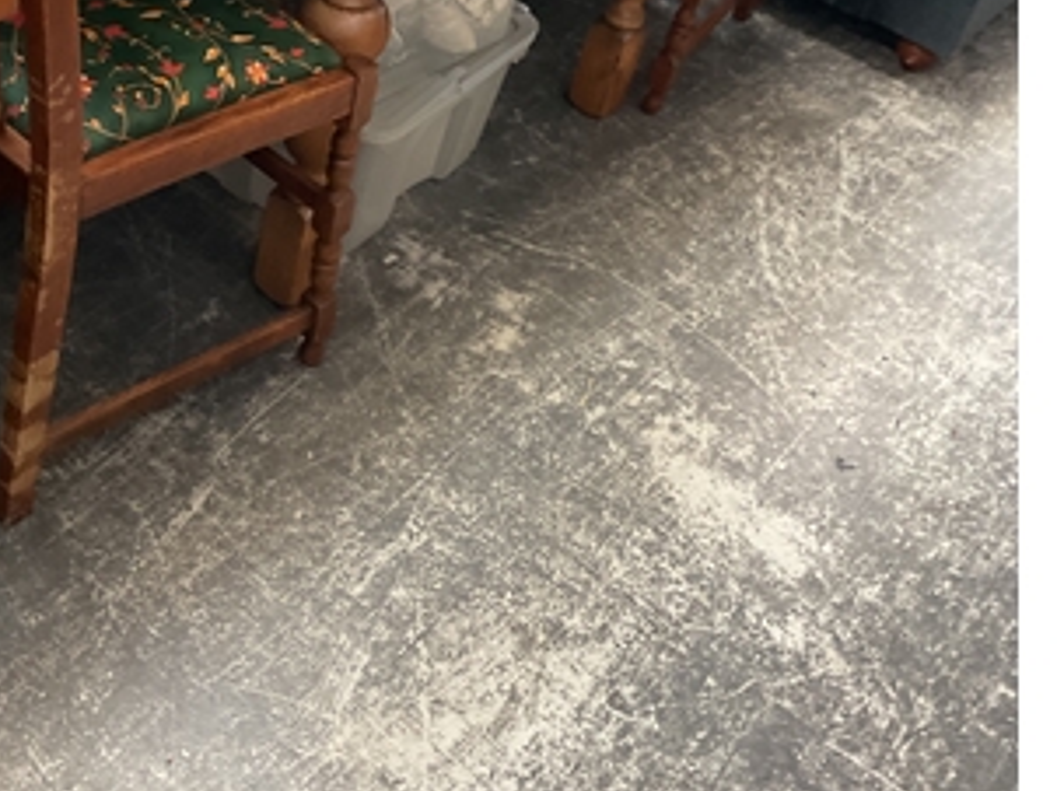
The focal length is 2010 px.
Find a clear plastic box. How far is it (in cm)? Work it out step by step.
Location: (414, 127)
Edges: (246, 201), (537, 33)
Apparent span = √((537 − 246)² + (201 − 33)²) = 336 px
Physical span ≈ 45.9 cm
Depth = focal length × physical span / apparent span = 2010 × 45.9 / 336 = 274.6 cm
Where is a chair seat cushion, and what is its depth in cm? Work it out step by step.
Location: (162, 40)
Edges: (1, 36), (337, 54)
Apparent span = √((337 − 1)² + (54 − 36)²) = 336 px
Physical span ≈ 37.6 cm
Depth = focal length × physical span / apparent span = 2010 × 37.6 / 336 = 224.9 cm
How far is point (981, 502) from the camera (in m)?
2.61
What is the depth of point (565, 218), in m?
2.92
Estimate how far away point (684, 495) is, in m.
2.52
